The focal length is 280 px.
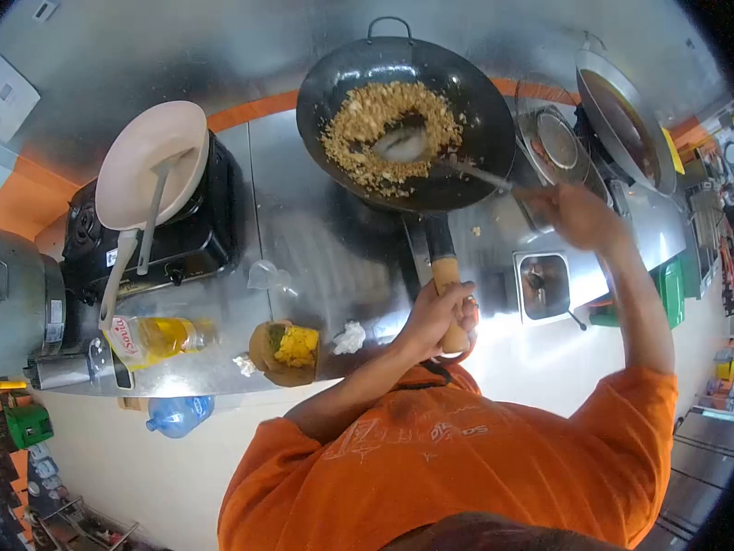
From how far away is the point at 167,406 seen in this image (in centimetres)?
97.6

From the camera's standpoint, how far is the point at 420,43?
431 millimetres

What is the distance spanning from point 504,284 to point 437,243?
14.12 inches

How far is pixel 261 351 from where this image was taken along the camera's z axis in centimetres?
50.6

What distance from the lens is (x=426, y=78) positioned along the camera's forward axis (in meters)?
0.49

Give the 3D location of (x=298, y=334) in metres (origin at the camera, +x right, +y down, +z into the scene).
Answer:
(-0.145, 0.126, 0.579)

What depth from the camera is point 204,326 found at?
24.60 inches

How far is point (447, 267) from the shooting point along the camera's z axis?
0.36m

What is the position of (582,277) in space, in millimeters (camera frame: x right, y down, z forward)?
(737, 3, 752)

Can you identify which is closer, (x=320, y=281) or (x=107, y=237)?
(x=107, y=237)

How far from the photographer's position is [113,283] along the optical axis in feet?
1.07

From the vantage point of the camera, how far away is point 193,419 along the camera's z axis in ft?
3.44

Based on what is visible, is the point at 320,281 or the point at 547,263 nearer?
the point at 547,263

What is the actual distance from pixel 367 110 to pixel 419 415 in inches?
21.35

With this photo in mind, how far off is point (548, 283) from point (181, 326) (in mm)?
866

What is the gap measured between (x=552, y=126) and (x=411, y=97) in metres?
0.39

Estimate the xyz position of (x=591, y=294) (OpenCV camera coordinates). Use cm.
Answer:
(74.7, 6.0, 70.9)

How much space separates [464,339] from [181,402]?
134.2 cm

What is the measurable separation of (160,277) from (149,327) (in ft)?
0.55

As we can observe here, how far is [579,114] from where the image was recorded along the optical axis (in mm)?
526
